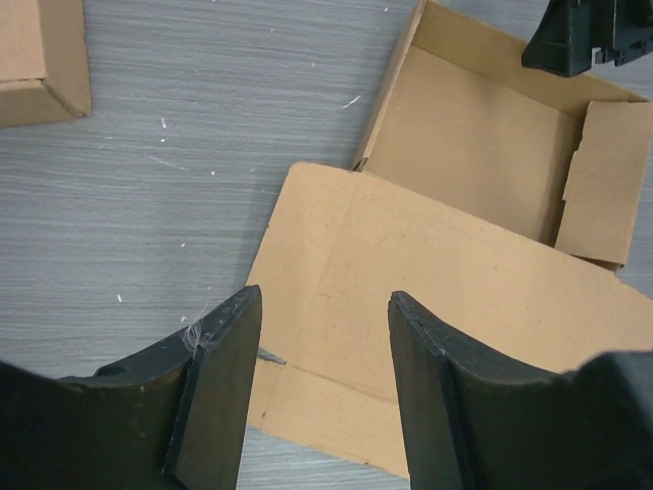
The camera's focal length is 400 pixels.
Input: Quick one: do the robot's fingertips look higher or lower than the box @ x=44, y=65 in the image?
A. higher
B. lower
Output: B
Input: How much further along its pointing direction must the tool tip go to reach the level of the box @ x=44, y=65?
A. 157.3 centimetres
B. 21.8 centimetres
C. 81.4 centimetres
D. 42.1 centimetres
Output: B
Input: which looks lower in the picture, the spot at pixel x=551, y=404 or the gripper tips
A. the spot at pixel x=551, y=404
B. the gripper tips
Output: A
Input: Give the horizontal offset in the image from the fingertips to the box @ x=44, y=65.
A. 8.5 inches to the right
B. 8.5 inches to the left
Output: B
